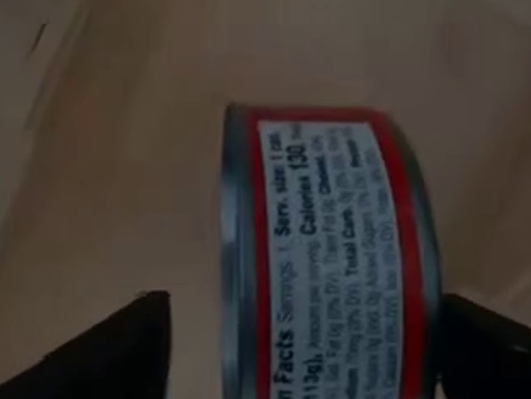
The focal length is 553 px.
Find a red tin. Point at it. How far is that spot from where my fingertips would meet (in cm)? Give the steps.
Where the fingertips would meet: at (310, 324), depth ≈ 11.0 cm
Red tin: at (332, 290), depth ≈ 8.8 cm
Ahead = object depth - fingertip depth = 8.8 - 11.0 = -2.2 cm
Right of the fingertips ≈ 0.2 cm
Down from the fingertips ≈ -0.9 cm
Total distance = sqrt(ahead^2 + right^2 + down^2) = sqrt((-2.2)^2 + 0.2^2 + (-0.9)^2) = 2.4 cm
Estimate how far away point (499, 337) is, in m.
0.09
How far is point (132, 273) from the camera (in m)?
0.17
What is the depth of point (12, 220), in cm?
16.3
